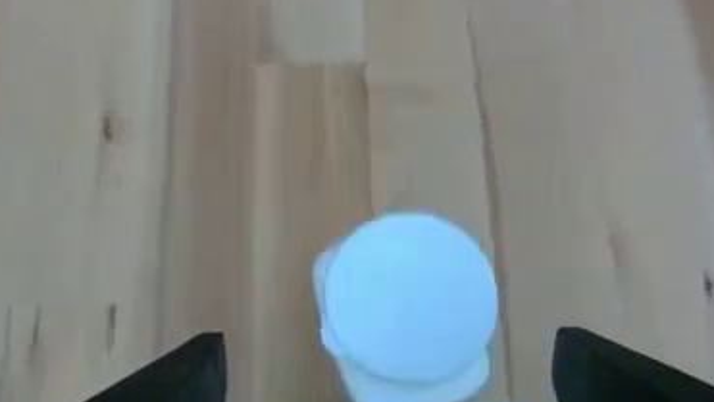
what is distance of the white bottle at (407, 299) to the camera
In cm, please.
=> Around 13.6 cm.
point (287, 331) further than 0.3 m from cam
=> No.
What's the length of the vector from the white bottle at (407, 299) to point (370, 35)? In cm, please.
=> Around 15.5 cm.
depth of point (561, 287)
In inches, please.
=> Around 8.9 in.
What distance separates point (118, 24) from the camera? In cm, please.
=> Around 26.1 cm.
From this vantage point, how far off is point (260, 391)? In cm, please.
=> Around 20.6 cm.
